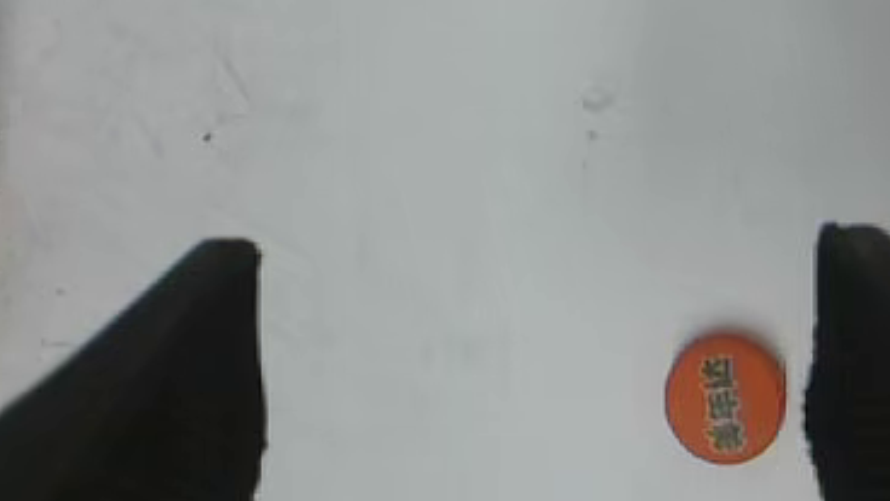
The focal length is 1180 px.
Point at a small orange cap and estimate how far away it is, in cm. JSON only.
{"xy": [724, 398], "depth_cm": 28.0}
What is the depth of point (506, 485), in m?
0.303
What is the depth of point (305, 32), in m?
0.324
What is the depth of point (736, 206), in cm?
29.6
